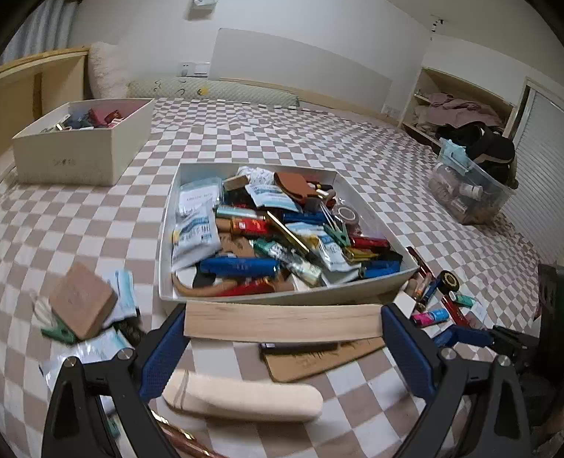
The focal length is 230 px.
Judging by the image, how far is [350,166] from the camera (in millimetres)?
623

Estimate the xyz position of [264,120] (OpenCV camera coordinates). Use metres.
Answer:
(-0.066, -0.404, 0.776)

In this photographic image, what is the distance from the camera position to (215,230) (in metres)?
0.245

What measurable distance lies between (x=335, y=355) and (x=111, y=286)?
23.1cm

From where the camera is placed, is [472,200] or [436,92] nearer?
[472,200]

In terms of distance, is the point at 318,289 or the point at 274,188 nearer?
the point at 318,289

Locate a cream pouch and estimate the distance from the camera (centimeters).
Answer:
[246,395], 14.3 centimeters

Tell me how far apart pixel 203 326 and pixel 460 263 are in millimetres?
521

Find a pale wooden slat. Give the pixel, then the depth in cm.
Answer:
[282, 323], 9.5 cm

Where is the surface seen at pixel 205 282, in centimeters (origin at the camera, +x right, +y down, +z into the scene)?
(-7.6, 5.3, 21.3)

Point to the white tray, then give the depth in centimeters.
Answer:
[168,225], 24.9 centimeters

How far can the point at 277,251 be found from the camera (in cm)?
25.1

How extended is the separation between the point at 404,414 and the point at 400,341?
6.67 inches

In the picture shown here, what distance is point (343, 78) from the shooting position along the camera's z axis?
1165 mm

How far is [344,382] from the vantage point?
0.178 metres

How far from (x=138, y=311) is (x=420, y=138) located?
1.818 metres

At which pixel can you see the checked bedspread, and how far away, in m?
[323,136], 0.793 m

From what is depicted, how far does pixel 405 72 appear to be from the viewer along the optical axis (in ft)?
3.874

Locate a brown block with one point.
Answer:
(83, 306)

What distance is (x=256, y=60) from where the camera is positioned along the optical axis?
3.199 ft

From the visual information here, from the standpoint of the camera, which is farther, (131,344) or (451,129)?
(451,129)

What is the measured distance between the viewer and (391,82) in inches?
48.46
